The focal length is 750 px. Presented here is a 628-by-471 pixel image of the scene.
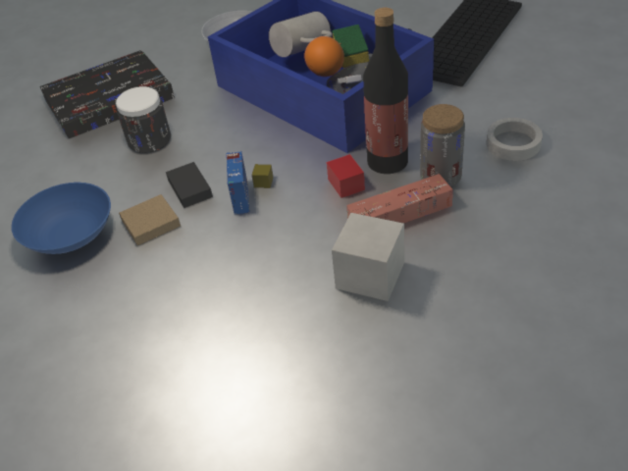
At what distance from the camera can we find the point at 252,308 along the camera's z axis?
116.2 cm

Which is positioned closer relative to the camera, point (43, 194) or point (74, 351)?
point (74, 351)

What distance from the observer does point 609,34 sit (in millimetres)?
1629

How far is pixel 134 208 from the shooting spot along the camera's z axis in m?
1.324

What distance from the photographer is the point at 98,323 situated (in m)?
1.169

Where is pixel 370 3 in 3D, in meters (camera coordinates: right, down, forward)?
(0.138, -0.566, 1.824)

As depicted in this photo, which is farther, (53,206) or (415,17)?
(415,17)

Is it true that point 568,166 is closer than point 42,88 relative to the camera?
Yes

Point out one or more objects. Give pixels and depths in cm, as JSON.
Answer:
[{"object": "jar", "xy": [143, 120], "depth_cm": 141.3}, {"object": "box", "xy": [237, 183], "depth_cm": 127.1}]

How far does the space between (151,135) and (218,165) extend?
5.68 inches

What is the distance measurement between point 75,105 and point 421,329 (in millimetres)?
889

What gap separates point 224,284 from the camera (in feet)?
3.952

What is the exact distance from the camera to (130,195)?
1.383 metres

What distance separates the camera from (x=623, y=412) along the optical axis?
0.979 meters

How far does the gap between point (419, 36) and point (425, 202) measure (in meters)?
0.395

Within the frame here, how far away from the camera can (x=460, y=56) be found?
5.221 ft

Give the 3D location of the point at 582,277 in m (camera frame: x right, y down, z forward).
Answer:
(0.412, 0.064, 1.149)

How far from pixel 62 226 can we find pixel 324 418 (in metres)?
0.622
